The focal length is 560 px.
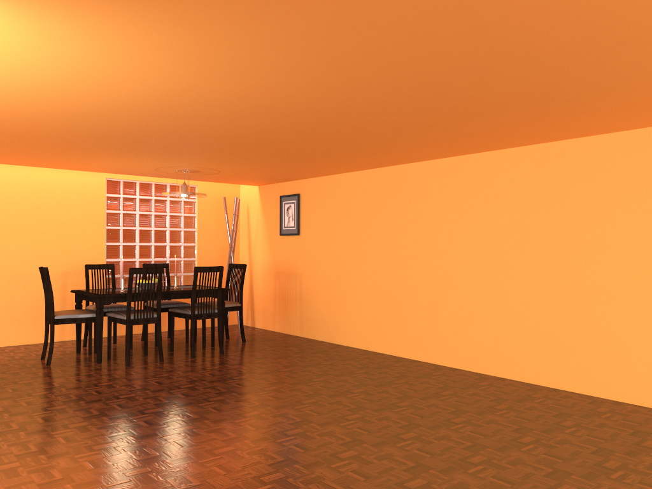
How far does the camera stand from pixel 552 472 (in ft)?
8.00

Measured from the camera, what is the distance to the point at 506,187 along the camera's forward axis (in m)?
4.22

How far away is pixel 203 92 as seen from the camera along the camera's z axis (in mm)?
2711

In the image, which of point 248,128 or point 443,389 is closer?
point 248,128

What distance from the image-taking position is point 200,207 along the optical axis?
681 centimetres

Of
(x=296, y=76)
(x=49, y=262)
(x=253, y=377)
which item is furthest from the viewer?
(x=49, y=262)

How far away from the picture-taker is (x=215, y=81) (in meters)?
2.54

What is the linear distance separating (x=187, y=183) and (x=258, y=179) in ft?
3.50

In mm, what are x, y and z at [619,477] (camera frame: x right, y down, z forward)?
(1242, 986, 2386)

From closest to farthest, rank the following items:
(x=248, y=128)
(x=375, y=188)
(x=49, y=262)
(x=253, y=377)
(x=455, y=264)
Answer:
(x=248, y=128), (x=253, y=377), (x=455, y=264), (x=375, y=188), (x=49, y=262)

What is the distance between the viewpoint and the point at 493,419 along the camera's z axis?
3199 millimetres

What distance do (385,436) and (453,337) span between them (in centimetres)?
185

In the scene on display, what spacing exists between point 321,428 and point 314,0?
7.13 feet

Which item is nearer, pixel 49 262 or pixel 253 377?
pixel 253 377

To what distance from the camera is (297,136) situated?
379 cm

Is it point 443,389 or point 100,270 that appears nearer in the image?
point 443,389

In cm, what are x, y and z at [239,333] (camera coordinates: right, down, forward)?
(-98, 100, 639)

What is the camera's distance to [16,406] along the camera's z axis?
11.2 ft

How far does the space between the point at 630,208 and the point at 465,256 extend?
1284 mm

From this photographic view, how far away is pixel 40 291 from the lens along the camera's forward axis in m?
5.68

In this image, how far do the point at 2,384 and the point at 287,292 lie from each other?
120 inches

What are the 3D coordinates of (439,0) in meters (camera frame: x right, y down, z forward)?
(0.34, -0.74, 1.70)

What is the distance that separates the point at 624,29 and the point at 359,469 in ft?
6.56
